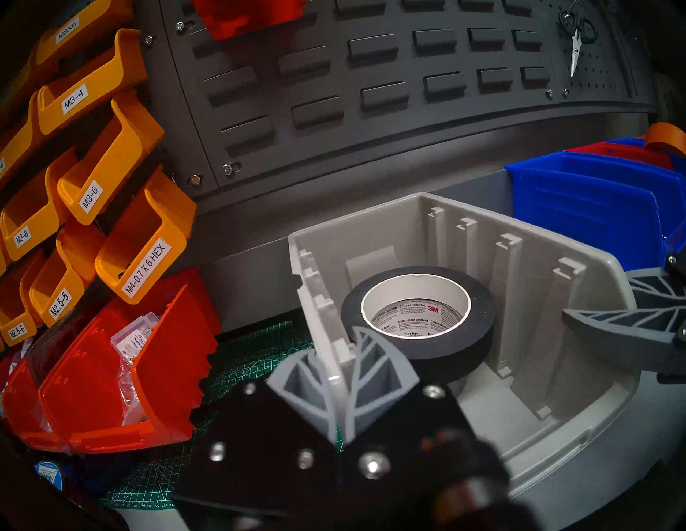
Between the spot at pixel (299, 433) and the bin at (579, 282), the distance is 154 mm.
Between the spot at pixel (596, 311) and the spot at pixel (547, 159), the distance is 254 mm.
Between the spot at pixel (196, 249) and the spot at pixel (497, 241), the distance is 292 mm.
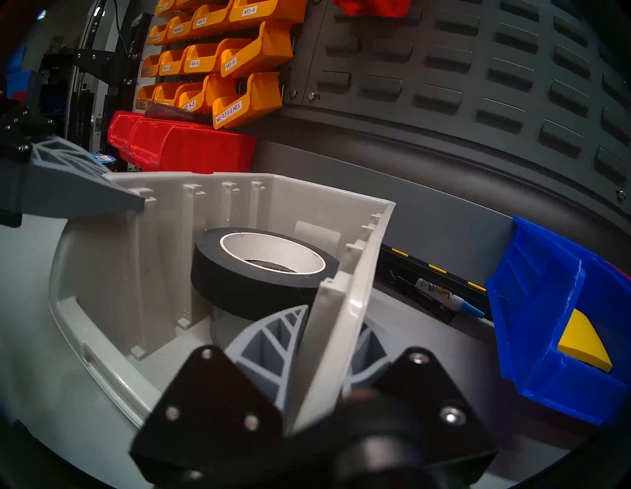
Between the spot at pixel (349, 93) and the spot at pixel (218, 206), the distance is 247 mm.
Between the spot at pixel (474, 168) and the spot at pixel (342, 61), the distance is 227 mm.
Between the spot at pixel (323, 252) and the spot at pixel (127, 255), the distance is 143 mm.
